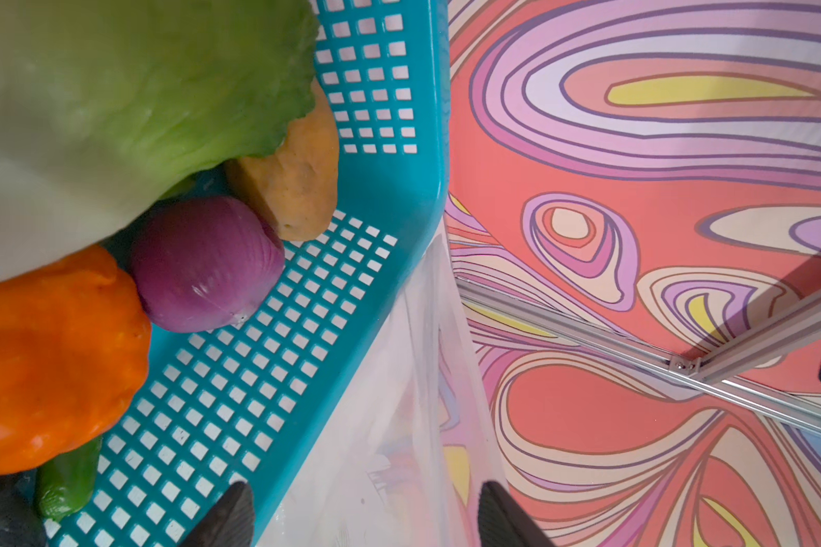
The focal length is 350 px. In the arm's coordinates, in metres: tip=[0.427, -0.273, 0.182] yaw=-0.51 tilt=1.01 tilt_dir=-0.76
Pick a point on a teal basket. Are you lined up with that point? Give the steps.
Teal basket: at (211, 388)
Going straight down, the gripper lands at: (135, 343)
Error right in the picture ≈ 0.025 m
Error up in the picture ≈ -0.059 m
Picture right, in the arm's axes = (cos(yaw), sin(yaw)) = (cos(-0.51), sin(-0.51)) = (0.873, -0.488)
Picture up, in the arm's axes = (-sin(yaw), cos(yaw)) = (0.488, 0.873)
Move = error right * picture right + error up * picture up = 0.025 * (0.873, -0.488) + (-0.059) * (0.488, 0.873) = (-0.007, -0.064) m
Target = tip + move = (0.427, -0.273) + (-0.007, -0.064) = (0.420, -0.337) m
Distance to move = sqrt((-0.007)^2 + (-0.064)^2) = 0.064 m
Lined up (within 0.02 m)? 0.064 >= 0.02, so no
